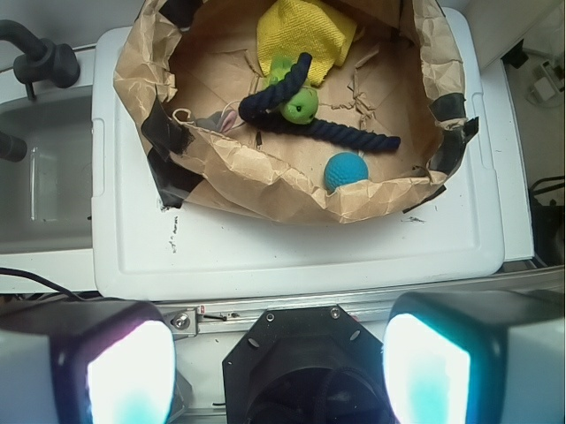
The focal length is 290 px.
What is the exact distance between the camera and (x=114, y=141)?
1.057ft

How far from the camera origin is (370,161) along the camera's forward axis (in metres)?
0.298

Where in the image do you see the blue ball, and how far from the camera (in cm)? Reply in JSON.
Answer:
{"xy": [345, 172], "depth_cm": 27.7}

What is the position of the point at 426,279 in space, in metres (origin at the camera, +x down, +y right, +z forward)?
(0.069, 0.172, 0.311)

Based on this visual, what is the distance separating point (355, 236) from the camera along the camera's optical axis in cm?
31.4

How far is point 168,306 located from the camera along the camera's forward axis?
12.22 inches

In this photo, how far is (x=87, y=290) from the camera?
1.069 ft

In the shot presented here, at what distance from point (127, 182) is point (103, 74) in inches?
5.34

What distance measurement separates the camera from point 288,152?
0.303m

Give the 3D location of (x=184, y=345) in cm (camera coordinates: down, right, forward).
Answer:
(14.2, -9.3, 31.5)

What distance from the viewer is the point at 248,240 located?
1.031ft

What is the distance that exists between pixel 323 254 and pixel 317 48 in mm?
216

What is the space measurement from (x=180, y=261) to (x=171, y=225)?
41mm

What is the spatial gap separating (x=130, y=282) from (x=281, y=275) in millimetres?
164

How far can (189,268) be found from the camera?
31.3 cm
